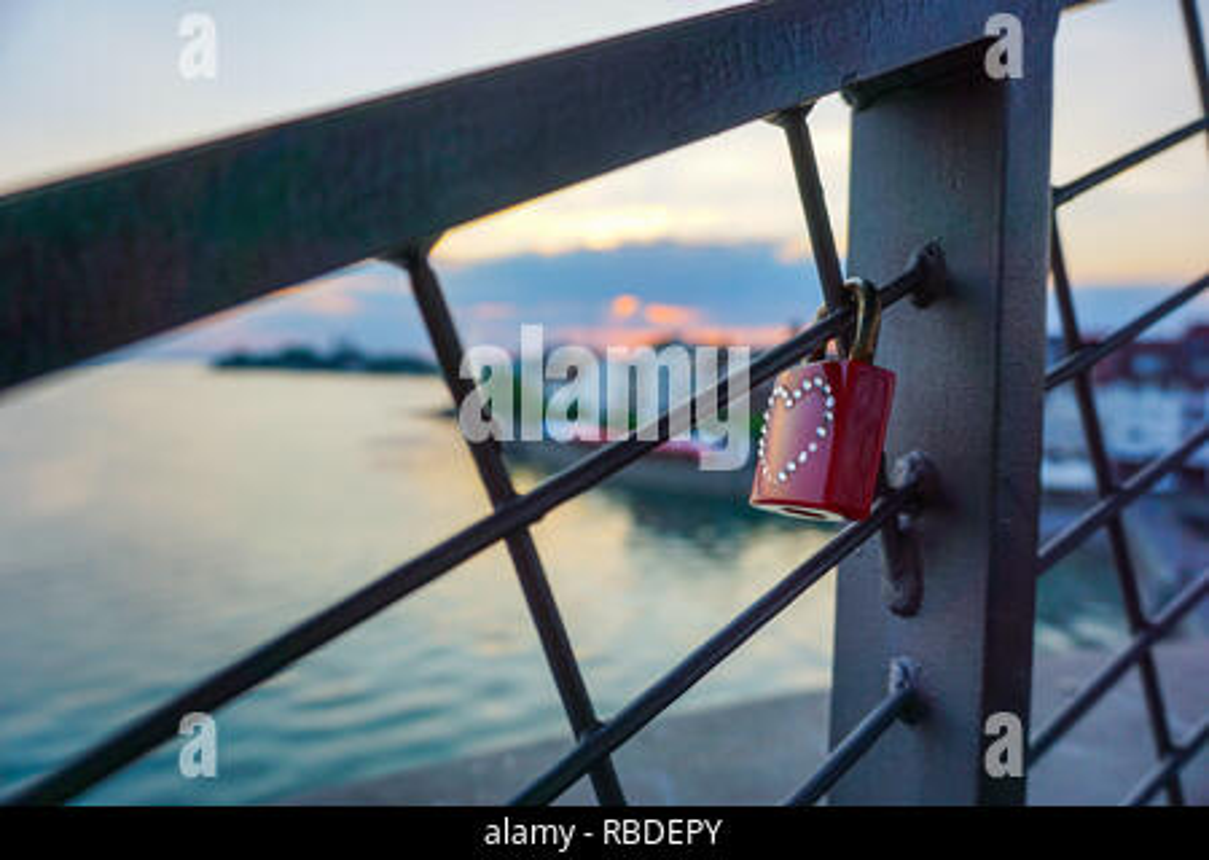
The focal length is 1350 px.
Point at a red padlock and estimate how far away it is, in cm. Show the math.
Location: (828, 428)
Edge pixels: (796, 514), (874, 291)
Span in the image = √((874 - 796)² + (514 - 291)²) = 236 px
Actual span ≈ 6.2 cm
Depth = focal length · actual span / span in the image = 1350 · 6.2 / 236 = 35.5 cm
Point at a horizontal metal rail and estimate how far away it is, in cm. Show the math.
Location: (713, 654)
Edge pixels: (519, 804), (917, 487)
Span in the image = √((917 - 519)² + (804 - 487)²) = 509 px
Actual span ≈ 13.4 cm
Depth = focal length · actual span / span in the image = 1350 · 13.4 / 509 = 35.5 cm
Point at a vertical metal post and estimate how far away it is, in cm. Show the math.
Location: (955, 417)
Edge pixels: (938, 799), (976, 47)
Span in the image = √((976 - 938)² + (799 - 47)²) = 753 px
Actual span ≈ 23.0 cm
Depth = focal length · actual span / span in the image = 1350 · 23.0 / 753 = 41.2 cm
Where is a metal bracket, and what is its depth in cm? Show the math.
Location: (904, 536)
Edge pixels: (898, 614), (917, 452)
Span in the image = √((917 - 898)² + (614 - 452)²) = 163 px
Actual span ≈ 5.1 cm
Depth = focal length · actual span / span in the image = 1350 · 5.1 / 163 = 42.2 cm
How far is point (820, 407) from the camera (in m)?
0.352
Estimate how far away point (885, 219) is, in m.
0.432
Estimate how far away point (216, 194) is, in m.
0.248
